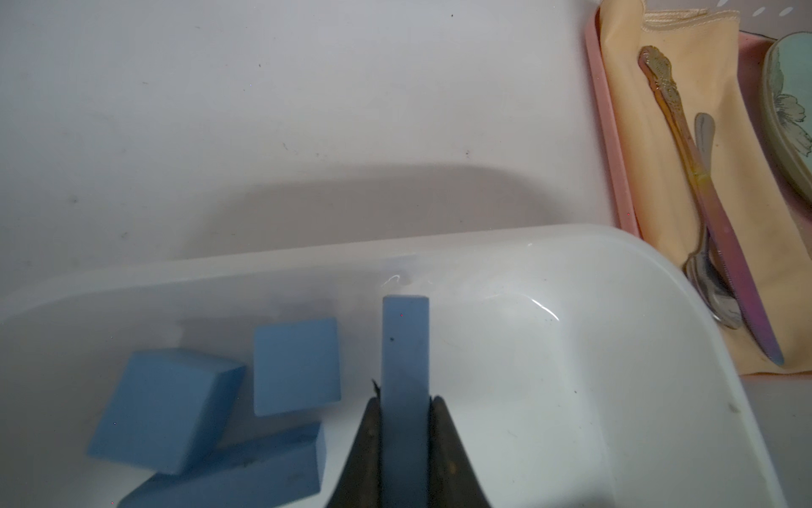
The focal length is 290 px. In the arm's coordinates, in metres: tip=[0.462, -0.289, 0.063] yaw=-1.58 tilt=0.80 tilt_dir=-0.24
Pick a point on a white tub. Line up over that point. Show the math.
White tub: at (571, 246)
Where the gripper would land: (404, 409)
Offset right in the image ~ 0.066 m
Offset up in the image ~ 0.055 m
Image right, in the arm's axes = (cos(yaw), sin(yaw)) = (cos(-1.58), sin(-1.58)) = (-0.009, -1.000)
Image up, in the arm's axes = (-sin(yaw), cos(yaw)) = (1.000, -0.009)
Move = offset right * image right + offset up * image up = 0.066 * (-0.009, -1.000) + 0.055 * (1.000, -0.009) = (0.054, -0.066) m
Target = tip + move = (0.462, -0.289) + (0.054, -0.066) = (0.516, -0.355) m
Length of the move = sqrt(0.054**2 + (-0.066)**2) = 0.085 m
Lined up already (within 0.02 m)? 0.085 >= 0.02, so no
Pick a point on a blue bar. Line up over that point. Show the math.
Blue bar: at (405, 343)
Where the gripper would land: (404, 409)
Offset right in the image ~ -0.004 m
Offset up in the image ~ 0.020 m
Image right, in the arm's axes = (cos(yaw), sin(yaw)) = (cos(-1.58), sin(-1.58)) = (-0.009, -1.000)
Image up, in the arm's axes = (-sin(yaw), cos(yaw)) = (1.000, -0.009)
Move = offset right * image right + offset up * image up = -0.004 * (-0.009, -1.000) + 0.020 * (1.000, -0.009) = (0.020, 0.004) m
Target = tip + move = (0.462, -0.289) + (0.020, 0.004) = (0.482, -0.285) m
Length of the move = sqrt(0.020**2 + 0.004**2) = 0.02040 m
Lined up already (within 0.02 m)? 0.02040 >= 0.02, so no
